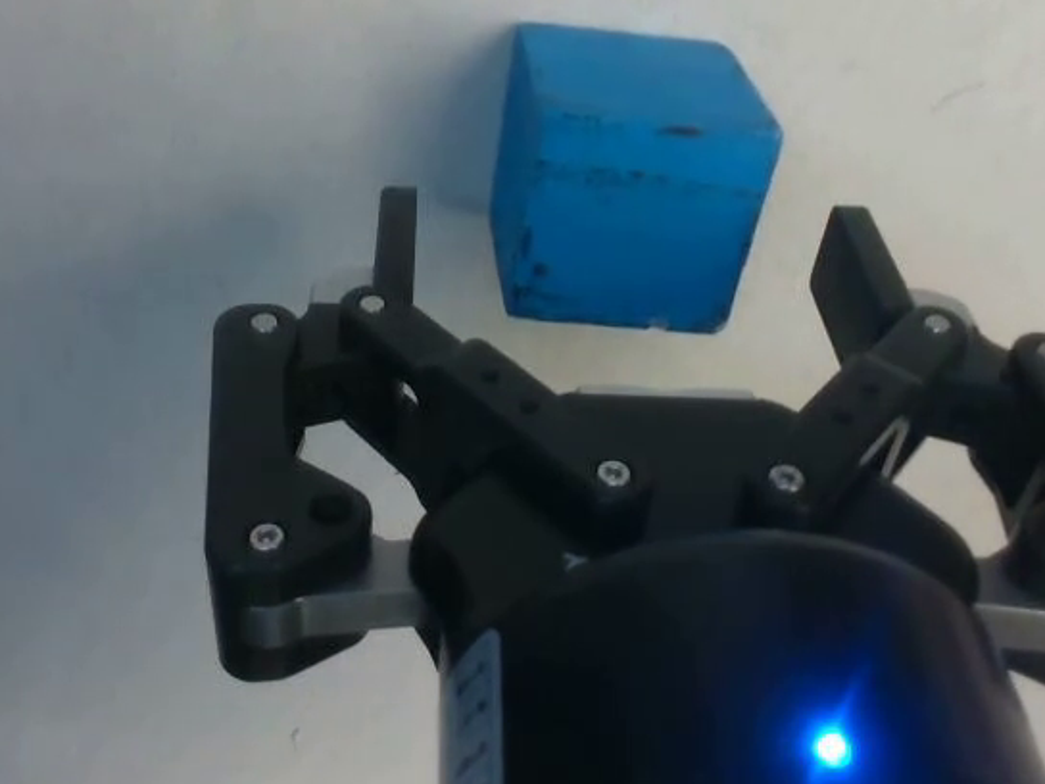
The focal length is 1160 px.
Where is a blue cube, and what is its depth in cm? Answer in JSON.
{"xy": [632, 175], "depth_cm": 23.7}
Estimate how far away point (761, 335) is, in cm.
32.2
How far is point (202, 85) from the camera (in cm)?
27.5
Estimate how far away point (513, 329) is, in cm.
31.8
